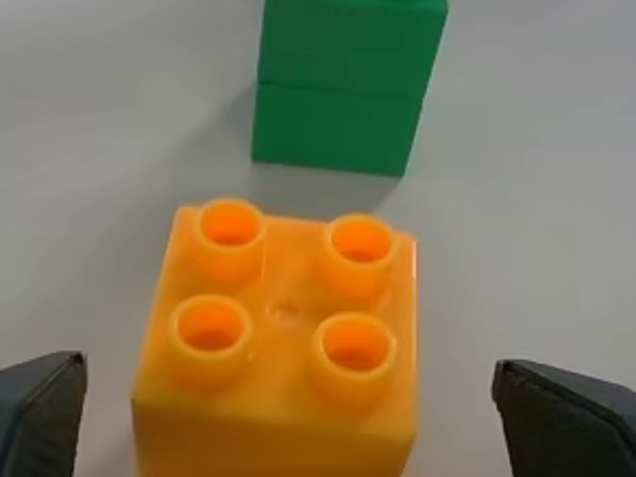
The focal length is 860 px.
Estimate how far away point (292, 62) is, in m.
0.16
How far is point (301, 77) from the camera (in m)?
0.16
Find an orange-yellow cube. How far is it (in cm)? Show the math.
Pixel: (271, 399)
Edge pixels: (140, 363), (414, 403)
Size in the image = sqrt((414 - 140)**2 + (403 - 363)**2) = 277 px
Real size ~ 3.0 cm
Distance = focal length * real size / size in the image = 860 * 3.0 / 277 = 9.3 cm
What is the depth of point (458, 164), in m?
0.17
